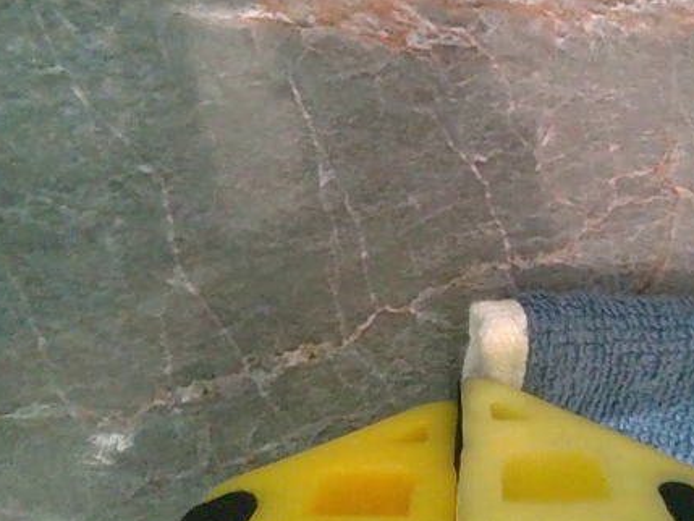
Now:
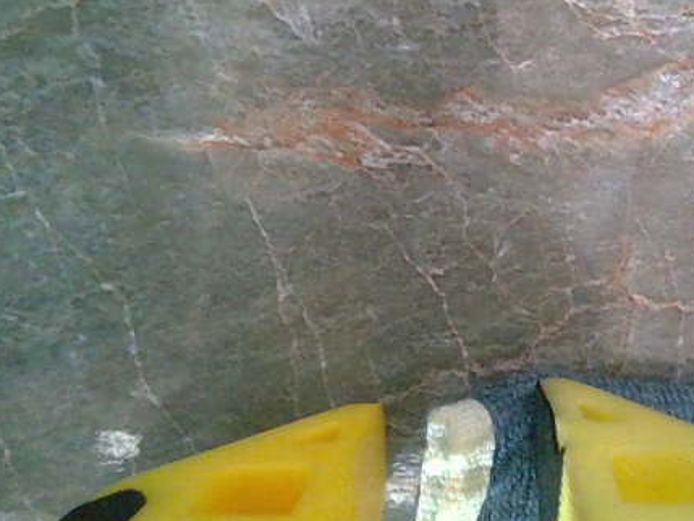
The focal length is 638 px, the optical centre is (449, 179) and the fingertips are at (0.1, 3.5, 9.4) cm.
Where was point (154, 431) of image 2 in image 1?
[191, 321]
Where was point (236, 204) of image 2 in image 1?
[279, 84]
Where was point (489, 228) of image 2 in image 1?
[533, 115]
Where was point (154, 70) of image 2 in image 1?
out of view
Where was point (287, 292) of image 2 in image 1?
[328, 177]
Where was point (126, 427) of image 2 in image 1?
[163, 317]
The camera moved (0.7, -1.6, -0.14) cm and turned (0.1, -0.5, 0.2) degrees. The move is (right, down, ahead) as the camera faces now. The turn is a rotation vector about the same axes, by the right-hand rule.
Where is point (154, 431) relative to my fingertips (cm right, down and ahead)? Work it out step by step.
In image 1: (191, 321)
Lens distortion: small
With the camera's turn undone = (191, 321) rotated by (-0.1, 0.5, -0.2) degrees = (198, 323)
Shift in y = 323 - 431 = -108 px
Pixels from centre = 323 - 179 = 144 px
Depth = (focal length * move down - pixels from centre * move ahead) / shift = (638 * (-1.6) - 144 * (-0.14)) / (-108) = (-1020.8 - (-20.16)) / (-108) = -1000.64 / (-108) = 9.3 cm
Right of the camera = (x - centre x) * depth / focal length = (154 - 449) * 9.3 / 638 = -4.3 cm
Down from the camera = (y - centre y) * depth / focal length = (431 - 179) * 9.3 / 638 = 3.7 cm
From the fingertips = (right, down, depth) - fingertips = (-4.3, 3.7, 9.3) - (0.1, 3.5, 9.4) = (-4.4, 0.2, -0.1) cm
Between the fingers? maybe
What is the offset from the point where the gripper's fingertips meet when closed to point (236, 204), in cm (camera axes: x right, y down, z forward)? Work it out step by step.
In image 1: (279, 84)
Lens distortion: small
With the camera's turn undone = (279, 84) rotated by (-0.1, 0.5, -0.2) degrees = (285, 86)
Shift in y = 86 - 204 = -118 px
Pixels from centre = 86 - 179 = -93 px
Depth = (focal length * move down - pixels from centre * move ahead) / shift = (638 * (-1.6) - (-93) * (-0.14)) / (-118) = (-1020.8 - 13.02) / (-118) = -1033.82 / (-118) = 8.8 cm
Right of the camera = (x - centre x) * depth / focal length = (236 - 449) * 8.8 / 638 = -2.9 cm
Down from the camera = (y - centre y) * depth / focal length = (204 - 179) * 8.8 / 638 = 0.3 cm
From the fingertips = (right, down, depth) - fingertips = (-2.9, 0.3, 8.8) - (0.1, 3.5, 9.4) = (-3.0, -3.2, -0.6) cm
Between the fingers? no
